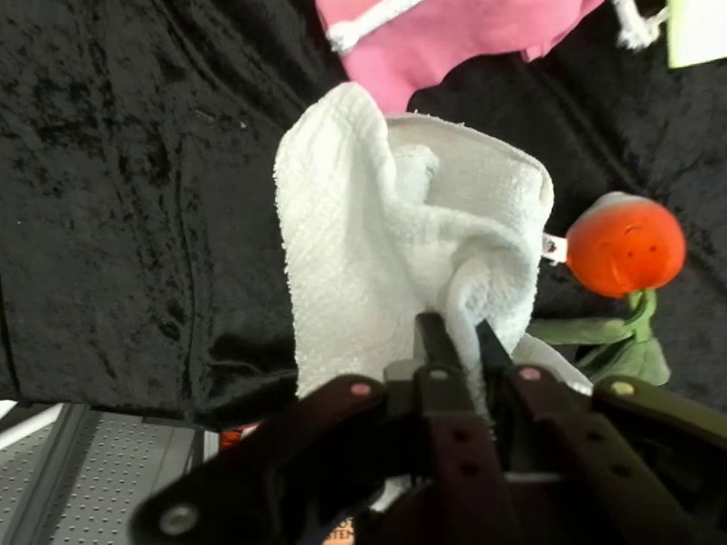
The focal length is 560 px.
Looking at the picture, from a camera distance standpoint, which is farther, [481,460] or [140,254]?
[140,254]

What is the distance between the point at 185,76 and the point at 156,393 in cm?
27.0

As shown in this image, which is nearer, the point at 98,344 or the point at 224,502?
the point at 224,502

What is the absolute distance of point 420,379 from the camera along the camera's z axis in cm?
12.6

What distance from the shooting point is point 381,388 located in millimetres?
122

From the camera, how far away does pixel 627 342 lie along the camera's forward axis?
17.15 inches

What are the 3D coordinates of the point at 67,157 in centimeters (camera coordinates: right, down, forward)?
(-21.7, -8.5, 40.4)

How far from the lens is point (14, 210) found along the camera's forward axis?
0.414 metres

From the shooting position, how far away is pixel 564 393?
0.121 m

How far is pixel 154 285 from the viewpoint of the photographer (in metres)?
0.446

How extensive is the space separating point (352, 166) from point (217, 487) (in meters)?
0.116

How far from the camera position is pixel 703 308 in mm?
500

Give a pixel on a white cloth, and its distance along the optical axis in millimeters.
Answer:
(350, 250), 182 millimeters

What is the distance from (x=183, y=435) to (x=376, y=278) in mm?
1310

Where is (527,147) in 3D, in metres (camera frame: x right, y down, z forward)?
(0.125, -0.096, 0.429)

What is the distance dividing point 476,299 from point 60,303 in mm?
401

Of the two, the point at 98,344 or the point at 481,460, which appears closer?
the point at 481,460

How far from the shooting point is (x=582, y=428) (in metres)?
0.100
